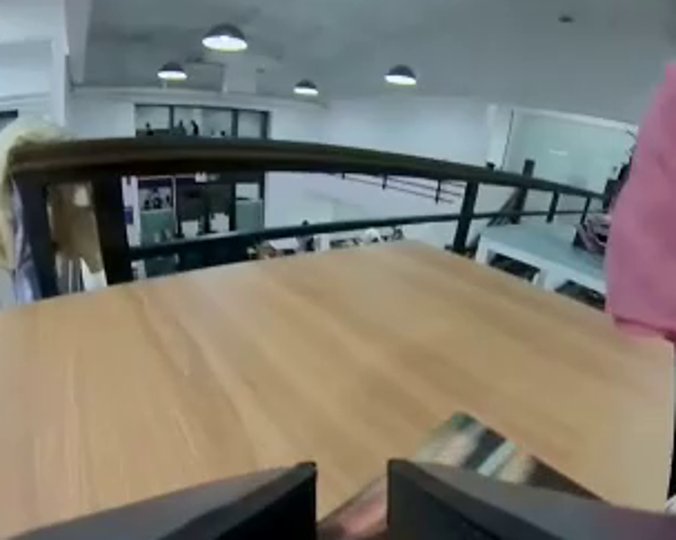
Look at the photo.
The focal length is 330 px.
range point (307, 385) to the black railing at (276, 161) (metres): 0.602
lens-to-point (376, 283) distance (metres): 0.680
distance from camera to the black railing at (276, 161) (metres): 0.802
